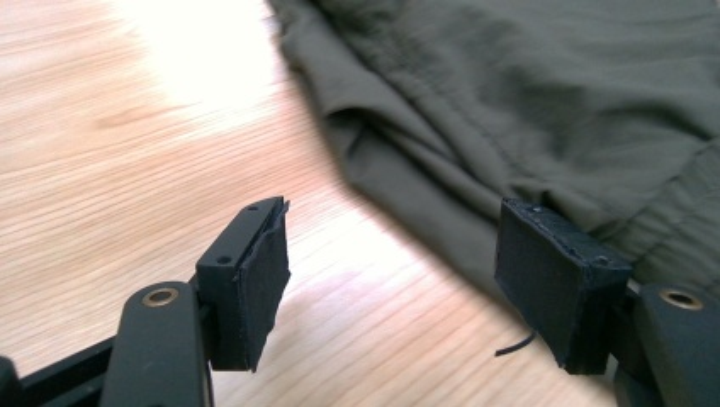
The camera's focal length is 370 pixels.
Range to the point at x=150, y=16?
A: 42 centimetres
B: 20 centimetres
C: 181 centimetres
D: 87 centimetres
B
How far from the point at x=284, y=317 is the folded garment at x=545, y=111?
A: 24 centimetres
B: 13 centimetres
B
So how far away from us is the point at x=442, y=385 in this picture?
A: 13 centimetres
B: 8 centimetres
A
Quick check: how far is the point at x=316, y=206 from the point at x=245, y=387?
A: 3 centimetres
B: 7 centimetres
B
